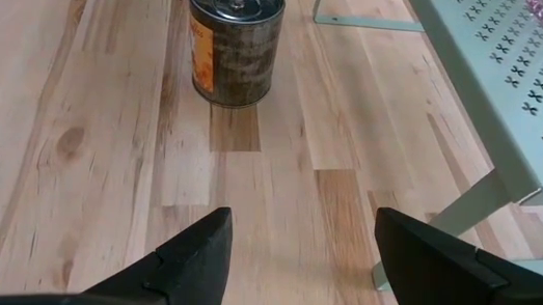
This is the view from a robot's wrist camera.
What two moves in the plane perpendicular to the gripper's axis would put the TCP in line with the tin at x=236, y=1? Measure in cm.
left by 4.4; up by 8.1
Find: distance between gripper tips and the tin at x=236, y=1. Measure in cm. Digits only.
21.0
